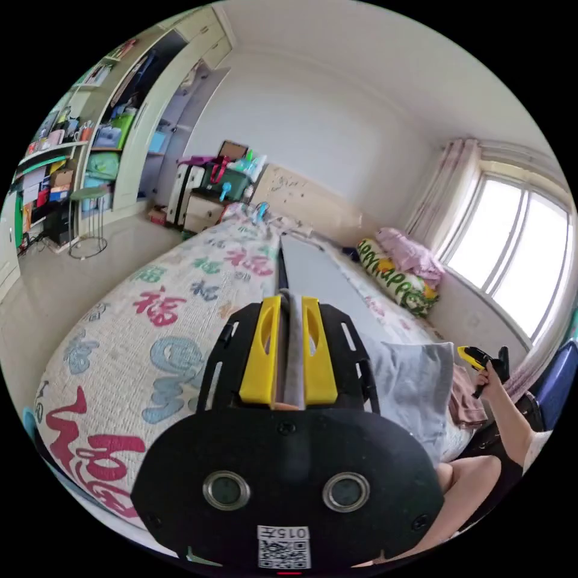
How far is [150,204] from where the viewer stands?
1.967 meters

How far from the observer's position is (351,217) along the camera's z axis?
2.403m

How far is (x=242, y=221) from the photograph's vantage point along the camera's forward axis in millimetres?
1433

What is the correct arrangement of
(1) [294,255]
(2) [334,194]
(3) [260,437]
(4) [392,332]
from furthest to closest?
(2) [334,194] > (1) [294,255] > (4) [392,332] > (3) [260,437]

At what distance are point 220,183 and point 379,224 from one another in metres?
2.478

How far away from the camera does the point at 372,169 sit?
2035 millimetres

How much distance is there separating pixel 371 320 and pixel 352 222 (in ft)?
7.048

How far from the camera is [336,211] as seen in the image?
234.2 centimetres

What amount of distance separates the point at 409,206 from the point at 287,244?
98.46 inches

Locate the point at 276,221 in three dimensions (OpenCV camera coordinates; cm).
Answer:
(-17.9, -86.3, 187.1)

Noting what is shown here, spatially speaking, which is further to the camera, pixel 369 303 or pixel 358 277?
pixel 358 277

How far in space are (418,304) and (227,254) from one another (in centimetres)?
189.2

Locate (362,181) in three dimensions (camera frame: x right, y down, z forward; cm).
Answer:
(109.8, -175.8, 214.3)

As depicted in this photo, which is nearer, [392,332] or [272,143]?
[392,332]

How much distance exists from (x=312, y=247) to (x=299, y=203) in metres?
0.975

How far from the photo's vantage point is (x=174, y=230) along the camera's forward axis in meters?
1.881

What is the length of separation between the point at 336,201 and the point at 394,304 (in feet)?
5.681

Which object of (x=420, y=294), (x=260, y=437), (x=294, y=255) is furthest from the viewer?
(x=420, y=294)

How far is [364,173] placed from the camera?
2072 millimetres

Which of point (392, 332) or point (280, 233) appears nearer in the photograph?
point (392, 332)

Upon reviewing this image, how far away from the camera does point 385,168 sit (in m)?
2.011

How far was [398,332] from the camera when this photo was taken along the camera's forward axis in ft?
3.097

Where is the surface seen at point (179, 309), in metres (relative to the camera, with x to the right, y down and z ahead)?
(-0.310, 0.039, 0.409)
